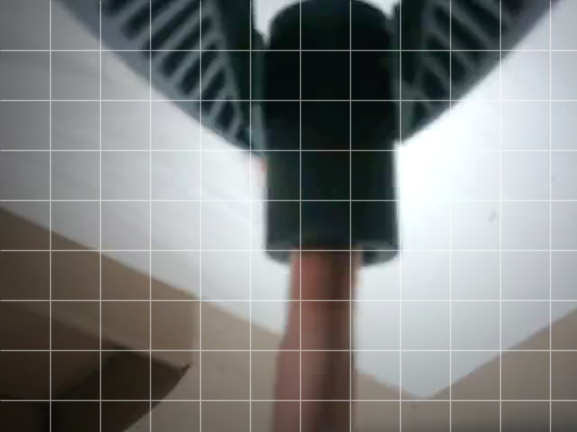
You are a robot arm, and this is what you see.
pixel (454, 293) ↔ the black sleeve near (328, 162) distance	24.9 cm
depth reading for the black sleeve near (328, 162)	11.0 cm
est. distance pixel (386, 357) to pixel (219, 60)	27.6 cm
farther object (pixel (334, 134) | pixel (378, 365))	pixel (378, 365)
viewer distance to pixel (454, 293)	31.5 cm
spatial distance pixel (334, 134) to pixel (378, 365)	25.6 cm
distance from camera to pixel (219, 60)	10.4 cm
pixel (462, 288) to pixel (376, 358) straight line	8.6 cm
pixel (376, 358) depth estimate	31.6 cm
